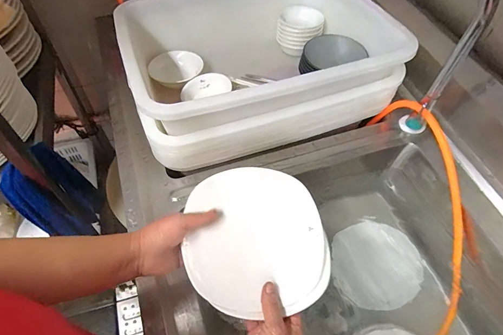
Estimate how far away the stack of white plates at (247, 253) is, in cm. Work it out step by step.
Edge pixels: (256, 167), (256, 320)
Real size ≈ 21.4 cm
Size in pixels = 320 - 167 = 153 px
Focal length ≈ 320 px
Distance from the camera = focal length * real size / size in pixels = 320 * 21.4 / 153 = 44.8 cm
